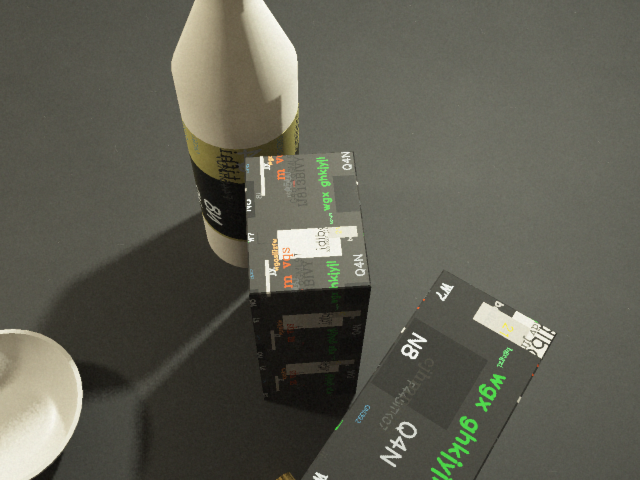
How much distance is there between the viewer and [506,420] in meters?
0.328

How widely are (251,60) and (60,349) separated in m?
0.246

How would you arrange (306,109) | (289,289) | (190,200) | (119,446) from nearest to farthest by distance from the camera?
1. (289,289)
2. (119,446)
3. (190,200)
4. (306,109)

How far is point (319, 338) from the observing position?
463 millimetres

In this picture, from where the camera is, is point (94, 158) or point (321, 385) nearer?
point (321, 385)

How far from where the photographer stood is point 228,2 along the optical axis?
15.95 inches

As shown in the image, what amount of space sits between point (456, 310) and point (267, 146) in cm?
18.3

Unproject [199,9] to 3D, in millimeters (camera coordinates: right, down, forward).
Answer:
(-66, -125, 418)

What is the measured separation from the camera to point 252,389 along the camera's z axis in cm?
55.1

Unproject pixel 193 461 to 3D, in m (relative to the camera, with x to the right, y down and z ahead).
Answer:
(-0.086, 0.151, 0.523)

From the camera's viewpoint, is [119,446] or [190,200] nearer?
[119,446]

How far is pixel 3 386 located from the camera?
545mm

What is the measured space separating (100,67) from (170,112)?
89 mm

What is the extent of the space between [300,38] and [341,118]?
10.6cm

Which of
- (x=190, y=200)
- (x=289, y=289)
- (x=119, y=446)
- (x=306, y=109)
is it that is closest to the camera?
(x=289, y=289)

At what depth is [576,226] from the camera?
2.057 ft

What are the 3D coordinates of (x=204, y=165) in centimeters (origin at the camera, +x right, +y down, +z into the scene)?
(-7.6, -4.9, 50.2)

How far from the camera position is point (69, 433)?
499mm

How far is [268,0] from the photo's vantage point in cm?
76.3

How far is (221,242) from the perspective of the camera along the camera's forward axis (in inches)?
22.91

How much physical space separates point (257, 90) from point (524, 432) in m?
0.300

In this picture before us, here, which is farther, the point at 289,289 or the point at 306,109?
the point at 306,109

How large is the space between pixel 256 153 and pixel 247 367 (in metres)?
0.167
